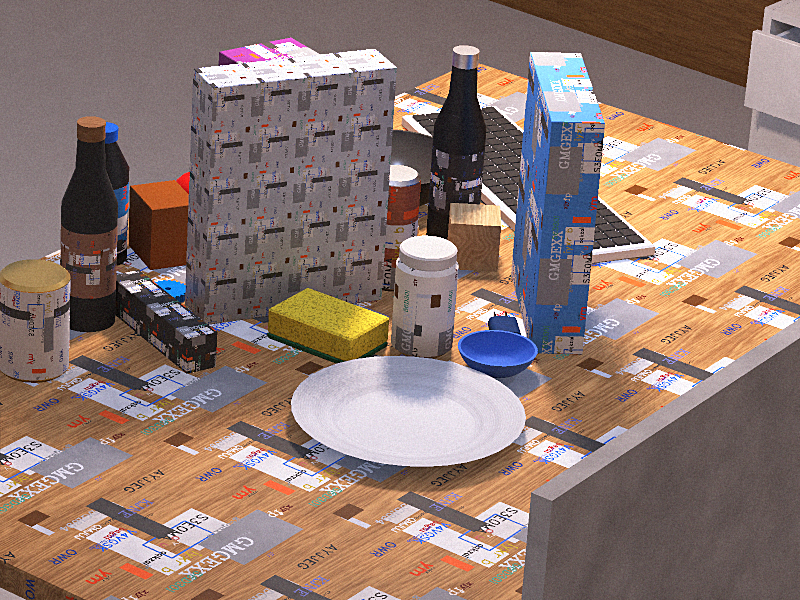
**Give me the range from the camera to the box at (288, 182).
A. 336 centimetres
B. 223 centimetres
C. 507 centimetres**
A

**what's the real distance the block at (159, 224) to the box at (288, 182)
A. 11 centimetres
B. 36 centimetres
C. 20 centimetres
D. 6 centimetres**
C

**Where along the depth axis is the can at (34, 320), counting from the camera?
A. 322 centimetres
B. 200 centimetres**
A

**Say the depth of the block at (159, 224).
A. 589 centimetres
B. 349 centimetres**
B

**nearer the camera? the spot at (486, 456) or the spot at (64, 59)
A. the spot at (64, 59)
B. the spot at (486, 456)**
B

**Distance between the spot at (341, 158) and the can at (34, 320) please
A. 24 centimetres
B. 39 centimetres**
B

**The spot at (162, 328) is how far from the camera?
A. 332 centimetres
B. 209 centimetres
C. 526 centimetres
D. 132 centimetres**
A

